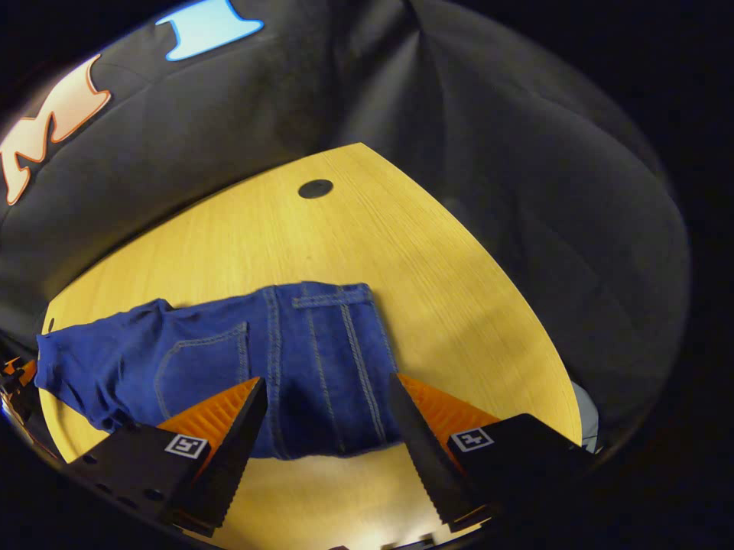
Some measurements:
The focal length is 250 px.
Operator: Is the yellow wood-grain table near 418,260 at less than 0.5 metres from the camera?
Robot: yes
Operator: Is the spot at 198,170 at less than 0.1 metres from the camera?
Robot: no
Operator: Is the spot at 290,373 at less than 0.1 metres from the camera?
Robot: no
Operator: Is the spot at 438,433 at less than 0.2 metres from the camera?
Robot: yes
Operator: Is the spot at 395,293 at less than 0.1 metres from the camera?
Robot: no
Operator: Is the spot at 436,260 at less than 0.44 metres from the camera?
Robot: yes
